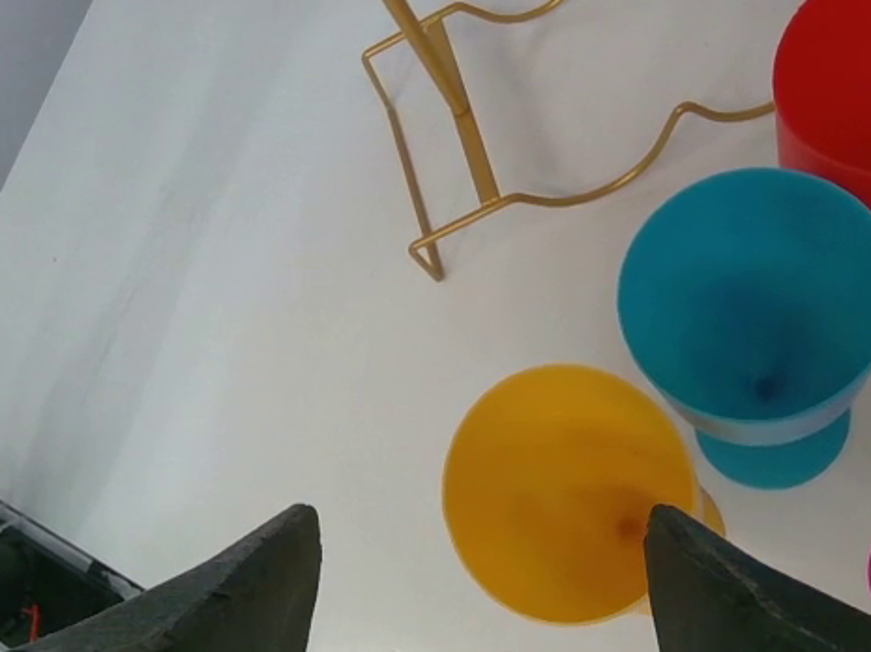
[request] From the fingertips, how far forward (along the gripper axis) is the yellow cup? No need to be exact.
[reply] Approximately 9 cm
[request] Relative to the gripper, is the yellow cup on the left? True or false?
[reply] False
